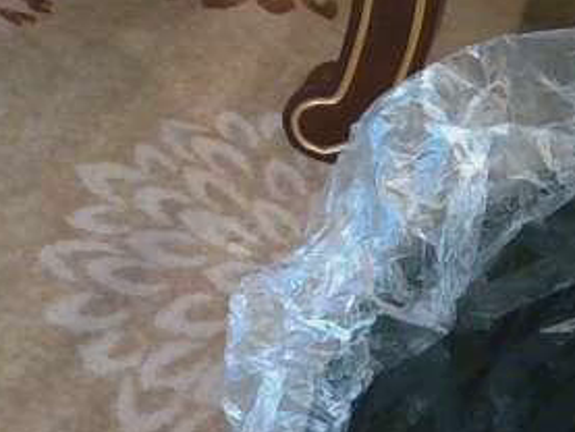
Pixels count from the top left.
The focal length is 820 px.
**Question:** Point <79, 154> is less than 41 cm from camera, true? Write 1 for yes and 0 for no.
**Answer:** 0

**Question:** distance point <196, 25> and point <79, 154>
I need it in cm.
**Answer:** Approximately 25.2 cm.

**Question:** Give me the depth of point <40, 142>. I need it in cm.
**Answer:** Approximately 68.1 cm.

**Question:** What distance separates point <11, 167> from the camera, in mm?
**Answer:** Approximately 651 mm.

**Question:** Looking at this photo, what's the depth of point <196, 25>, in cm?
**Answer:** Approximately 87.6 cm.

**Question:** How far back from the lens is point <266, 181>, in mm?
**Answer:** Approximately 726 mm.

